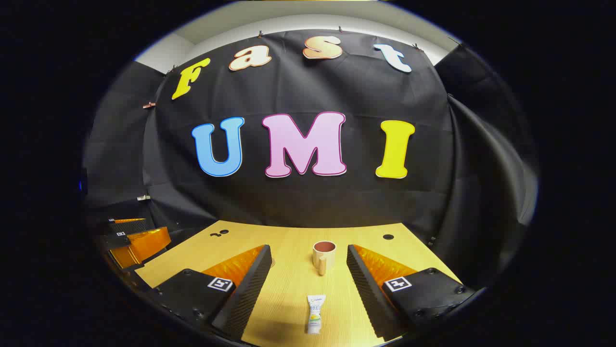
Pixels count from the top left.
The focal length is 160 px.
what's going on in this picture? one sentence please a fisheye view from a gripper shows its two jaws over a wooden table with a few small items, in front of a black cloth decorated with big colorful letters.
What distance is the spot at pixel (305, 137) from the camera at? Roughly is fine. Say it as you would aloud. Six hundred thirty-three millimetres.
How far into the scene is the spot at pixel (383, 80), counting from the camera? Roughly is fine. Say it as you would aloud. Five hundred twenty millimetres.
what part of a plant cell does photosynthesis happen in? the chloroplast
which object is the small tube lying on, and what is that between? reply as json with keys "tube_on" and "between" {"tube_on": "wooden table", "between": "the two gripper fingers"}
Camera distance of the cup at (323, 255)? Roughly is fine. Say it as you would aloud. Four hundred fourteen millimetres.
